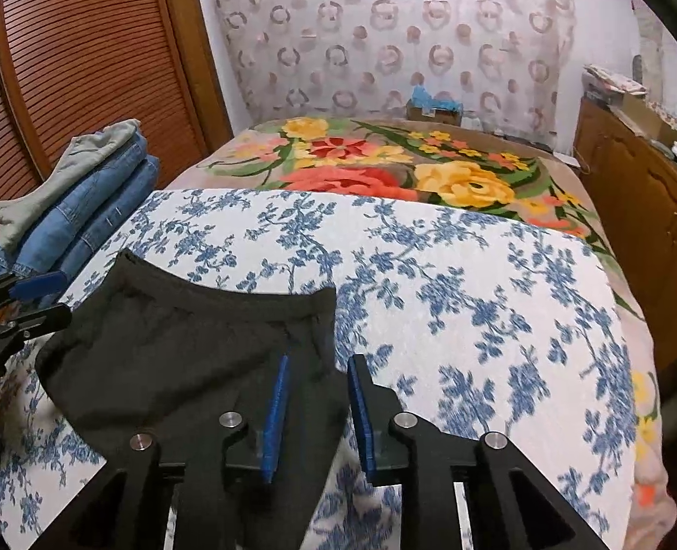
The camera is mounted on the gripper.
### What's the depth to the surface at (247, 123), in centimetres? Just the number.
201.2

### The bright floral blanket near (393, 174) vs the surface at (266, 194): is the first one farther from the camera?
Yes

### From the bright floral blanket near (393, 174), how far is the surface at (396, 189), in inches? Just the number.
3.5

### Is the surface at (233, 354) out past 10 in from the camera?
No

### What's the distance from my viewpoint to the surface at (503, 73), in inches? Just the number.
49.6

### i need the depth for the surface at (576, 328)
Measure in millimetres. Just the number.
164

